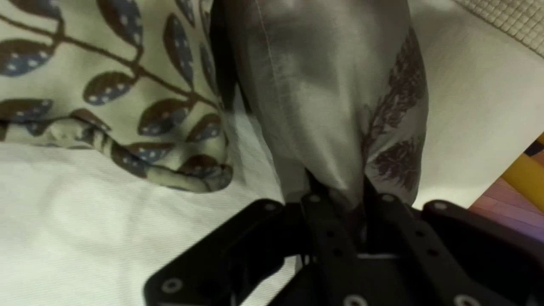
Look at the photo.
Query: Out of pixel (450, 127) and pixel (188, 43), which one is the farther away?
Result: pixel (450, 127)
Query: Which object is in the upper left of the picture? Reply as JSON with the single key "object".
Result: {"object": "leaf-patterned pillow"}
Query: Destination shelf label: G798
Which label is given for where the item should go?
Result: G798
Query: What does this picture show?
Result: A black gripper is at the end of a shiny grey pillow with a dark plant print, next to a leaf-patterned pillow on a white surface.
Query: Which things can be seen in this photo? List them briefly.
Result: two patterned pillows, white fabric, black gripper, something yellow
Query: Is the leaf-patterned pillow at (128, 80) set back farther from the camera than pixel (343, 108)? Answer yes or no.
Result: No.
Query: Report the depth difference of pixel (488, 176) with respect to pixel (522, 81). (Unit: m) A rough figure will do. Number only.
Result: 0.07
Query: Distance between pixel (522, 81) and pixel (75, 268) please
(Unit: m) A rough figure will do. Number only.
Result: 0.39
